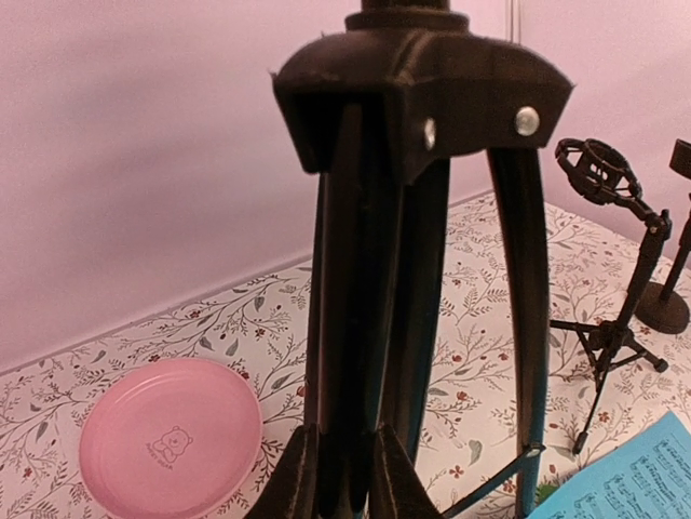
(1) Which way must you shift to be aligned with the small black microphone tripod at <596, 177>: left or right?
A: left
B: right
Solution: B
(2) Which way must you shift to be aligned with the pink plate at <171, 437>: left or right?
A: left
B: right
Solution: A
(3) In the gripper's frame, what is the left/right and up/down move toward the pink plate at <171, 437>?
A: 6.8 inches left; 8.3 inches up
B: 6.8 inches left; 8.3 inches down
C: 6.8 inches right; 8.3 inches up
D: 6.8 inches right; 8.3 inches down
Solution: B
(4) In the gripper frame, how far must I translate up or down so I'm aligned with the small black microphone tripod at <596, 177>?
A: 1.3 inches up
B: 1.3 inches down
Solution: A
